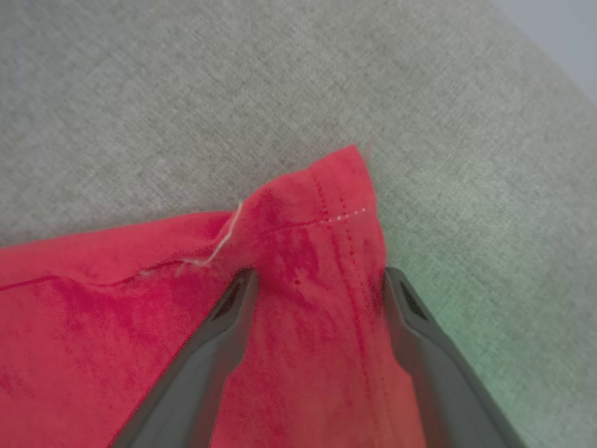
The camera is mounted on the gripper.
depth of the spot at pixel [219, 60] 10.8 centimeters
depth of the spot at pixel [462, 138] 11.4 centimeters
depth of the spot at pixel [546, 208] 11.5 centimeters
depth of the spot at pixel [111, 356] 10.5 centimeters
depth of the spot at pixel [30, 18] 10.4 centimeters
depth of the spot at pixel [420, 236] 10.7 centimeters
